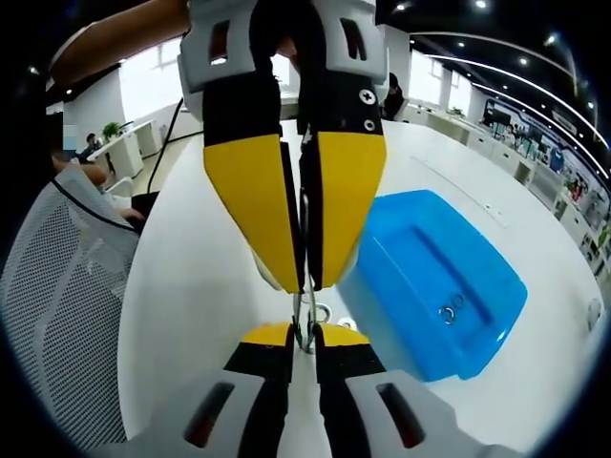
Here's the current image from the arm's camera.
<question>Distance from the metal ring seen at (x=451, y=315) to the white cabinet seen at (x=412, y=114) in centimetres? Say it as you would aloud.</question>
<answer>Three hundred forty-six centimetres</answer>
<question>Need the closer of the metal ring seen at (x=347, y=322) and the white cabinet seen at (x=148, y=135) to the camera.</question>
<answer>The metal ring</answer>
